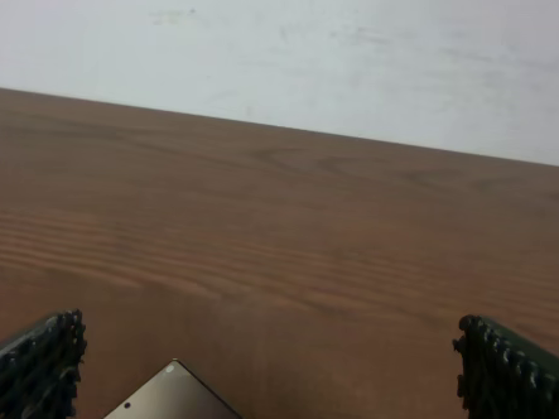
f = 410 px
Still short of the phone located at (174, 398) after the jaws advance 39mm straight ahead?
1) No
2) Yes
2
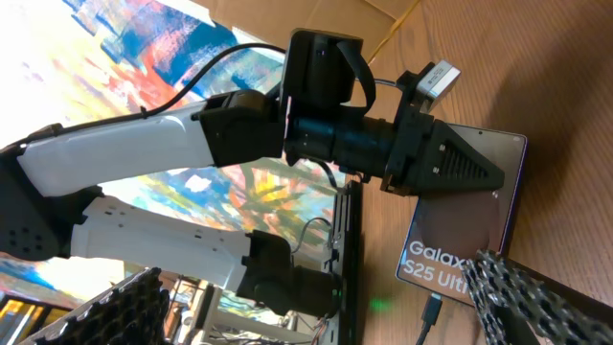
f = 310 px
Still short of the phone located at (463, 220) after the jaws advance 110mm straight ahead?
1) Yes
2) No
1
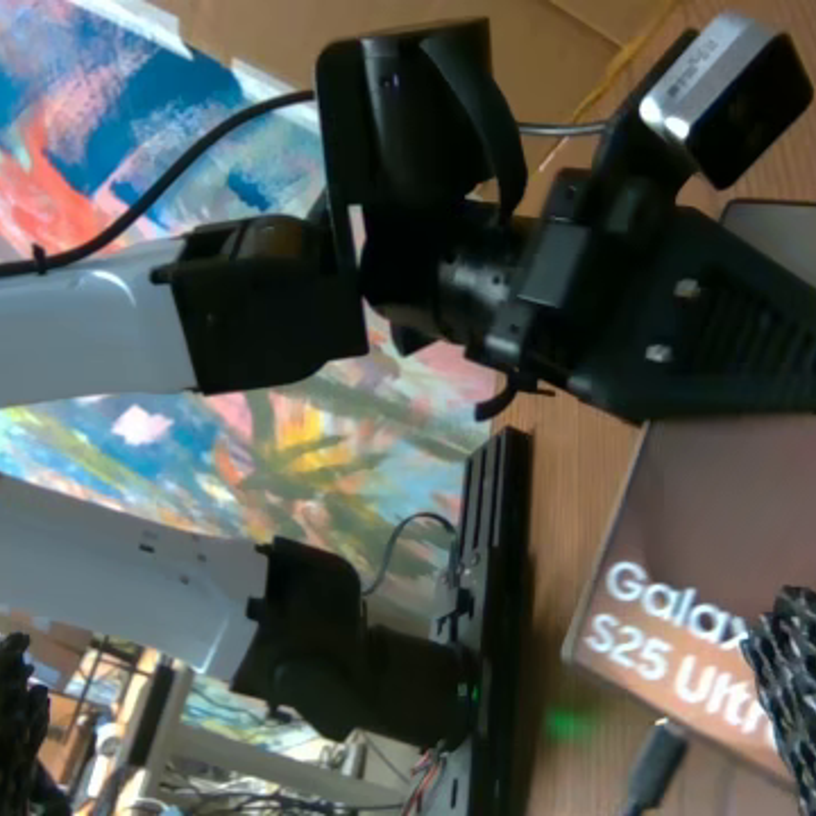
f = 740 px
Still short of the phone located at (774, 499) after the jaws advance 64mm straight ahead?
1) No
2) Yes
2
